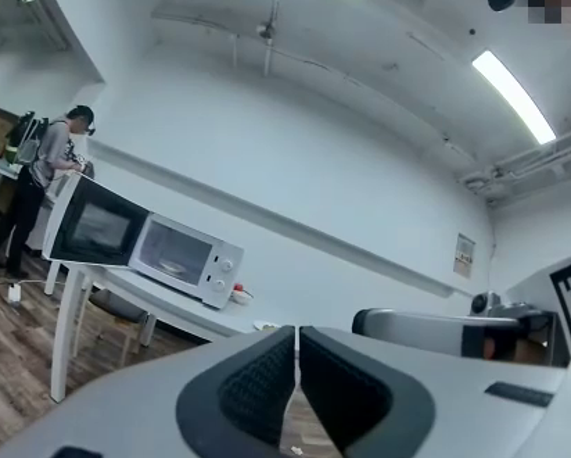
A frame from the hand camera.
What's the straight distance from the point at x=305, y=194 over to the point at x=227, y=35 (m)?
Answer: 2.04
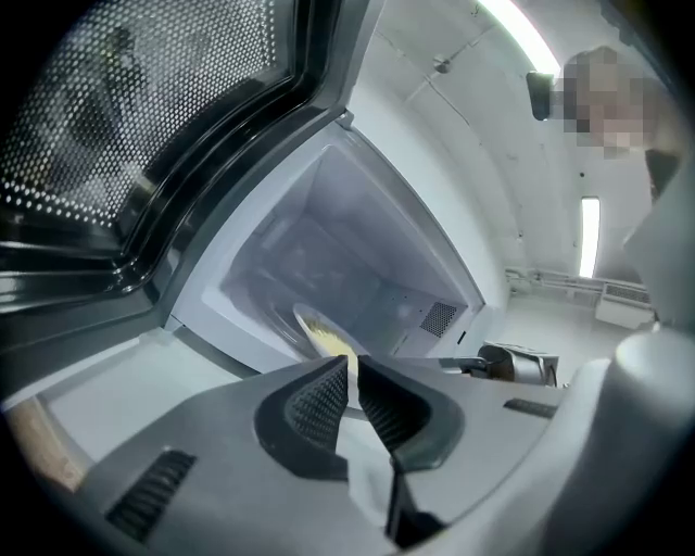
What's the straight distance from the point at x=363, y=266 over to the point at x=394, y=286 (m)?
Answer: 0.10
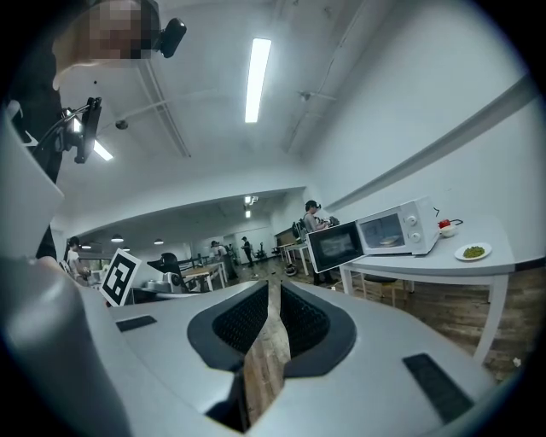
What's the straight distance from the point at x=237, y=262 over to the point at x=167, y=143 (m)?
Answer: 4.31
